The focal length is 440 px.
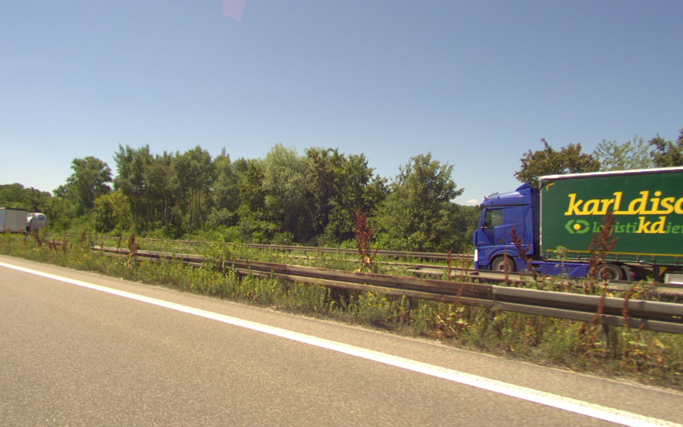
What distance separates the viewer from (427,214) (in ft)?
107

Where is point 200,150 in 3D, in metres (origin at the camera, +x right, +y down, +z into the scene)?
(-19.30, -8.28, 59.10)

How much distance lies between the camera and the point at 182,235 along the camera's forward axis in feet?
184

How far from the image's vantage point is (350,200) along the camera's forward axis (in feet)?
127

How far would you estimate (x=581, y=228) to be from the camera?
16724mm

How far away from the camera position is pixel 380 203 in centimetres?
3950

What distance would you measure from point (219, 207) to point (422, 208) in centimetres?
3046

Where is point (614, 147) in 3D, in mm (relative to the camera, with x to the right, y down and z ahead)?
(16375, -3852, 27267)

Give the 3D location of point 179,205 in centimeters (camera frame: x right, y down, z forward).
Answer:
(-2359, -117, 6276)

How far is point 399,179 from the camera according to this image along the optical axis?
4041cm

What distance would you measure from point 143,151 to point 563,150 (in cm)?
5466

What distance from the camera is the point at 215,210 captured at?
5503cm

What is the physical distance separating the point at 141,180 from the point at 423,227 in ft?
148

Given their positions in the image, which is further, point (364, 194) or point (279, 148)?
point (279, 148)

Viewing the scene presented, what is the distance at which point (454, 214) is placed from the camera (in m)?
32.8

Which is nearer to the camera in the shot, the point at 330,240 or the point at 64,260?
the point at 64,260

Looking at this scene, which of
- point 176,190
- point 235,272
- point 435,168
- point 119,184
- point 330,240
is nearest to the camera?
point 235,272

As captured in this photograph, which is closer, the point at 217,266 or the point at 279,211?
the point at 217,266

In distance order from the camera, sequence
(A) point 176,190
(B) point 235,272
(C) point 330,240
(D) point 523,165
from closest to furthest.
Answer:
1. (B) point 235,272
2. (D) point 523,165
3. (C) point 330,240
4. (A) point 176,190

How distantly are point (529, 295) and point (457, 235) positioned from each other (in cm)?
2817

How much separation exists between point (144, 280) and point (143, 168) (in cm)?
5500

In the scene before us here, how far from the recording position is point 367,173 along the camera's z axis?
39840 millimetres

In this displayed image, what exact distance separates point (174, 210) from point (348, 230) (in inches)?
1169
